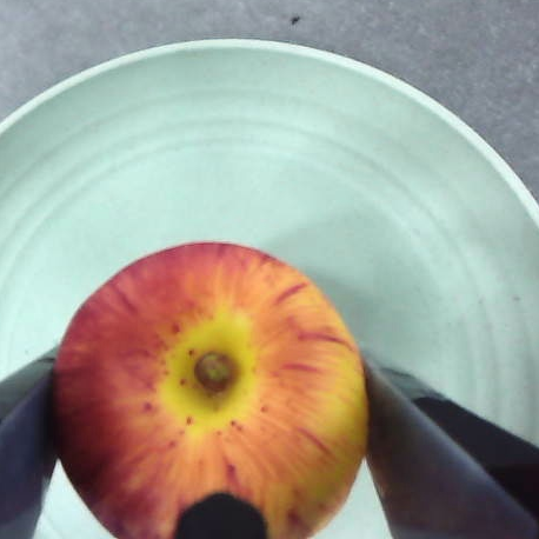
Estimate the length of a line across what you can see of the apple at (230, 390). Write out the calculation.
True size ≈ 6.2 cm
Opposite edges: (53, 390), (364, 390)
Size in the image = 364 - 53 = 311 px
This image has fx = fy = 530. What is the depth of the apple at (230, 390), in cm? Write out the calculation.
Depth = focal length × true size / size in the image = 530 × 6.2 / 311 = 10.6 cm
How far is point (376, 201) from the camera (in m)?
0.17
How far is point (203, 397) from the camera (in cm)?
9.9
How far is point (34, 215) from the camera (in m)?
0.19
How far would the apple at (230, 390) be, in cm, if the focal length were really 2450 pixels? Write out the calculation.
Depth = focal length × true size / size in the image = 2450 × 6.2 / 311 = 48.8 cm
